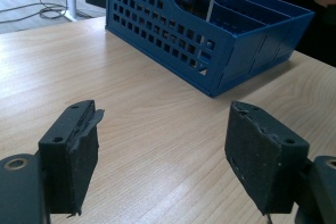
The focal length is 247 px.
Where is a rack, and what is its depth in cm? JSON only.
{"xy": [213, 38], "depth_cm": 29.8}
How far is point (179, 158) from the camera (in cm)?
24.7
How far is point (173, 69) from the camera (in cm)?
36.8
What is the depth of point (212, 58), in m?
0.31
